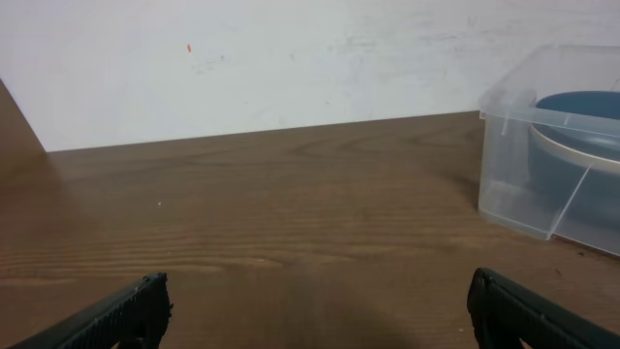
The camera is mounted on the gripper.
The left/right displacement of the container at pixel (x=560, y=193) relative to the tool tip is 9 in right.
Ignoring sideways offset, the container is ahead of the fingertips along the gripper's axis by 7 in.
